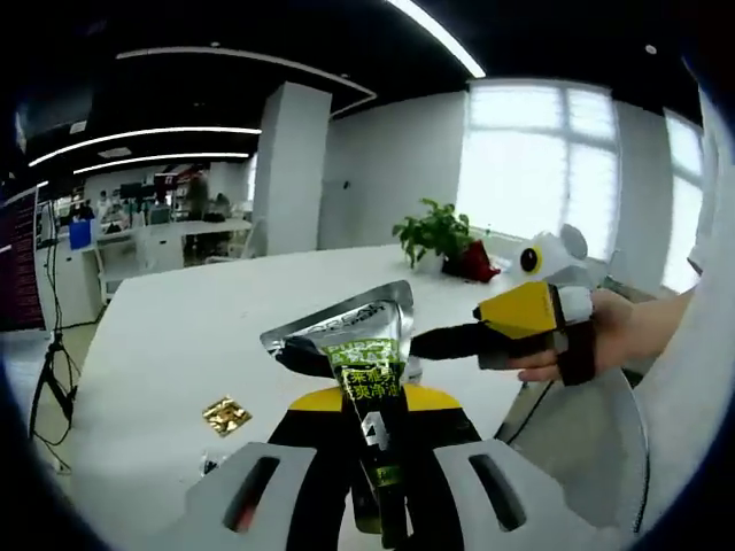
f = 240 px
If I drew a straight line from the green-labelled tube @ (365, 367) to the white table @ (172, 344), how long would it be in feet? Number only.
1.8

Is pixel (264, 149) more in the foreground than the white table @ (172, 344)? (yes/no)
No

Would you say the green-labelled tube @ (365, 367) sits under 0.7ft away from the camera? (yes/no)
Yes

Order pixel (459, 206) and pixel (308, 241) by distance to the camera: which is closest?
pixel (459, 206)

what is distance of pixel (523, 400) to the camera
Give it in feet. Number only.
1.2

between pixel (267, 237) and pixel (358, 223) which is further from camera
pixel (358, 223)

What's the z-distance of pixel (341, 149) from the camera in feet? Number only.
11.6

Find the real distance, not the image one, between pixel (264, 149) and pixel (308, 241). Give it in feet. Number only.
4.6

